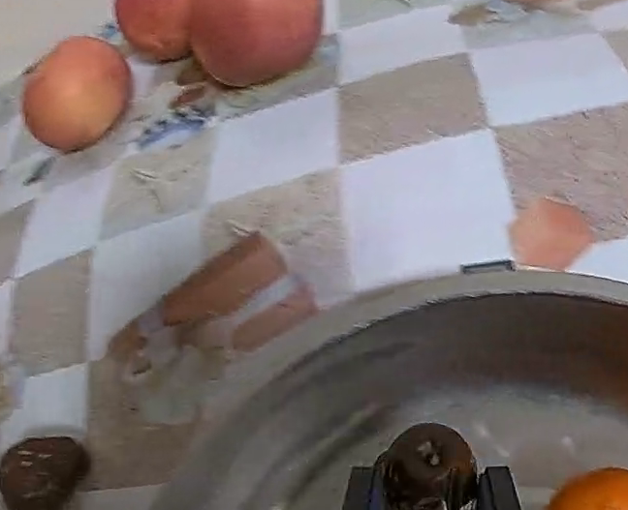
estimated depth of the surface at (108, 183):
12.9 inches.
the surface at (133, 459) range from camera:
9.2 inches.
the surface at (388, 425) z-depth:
7.7 inches.
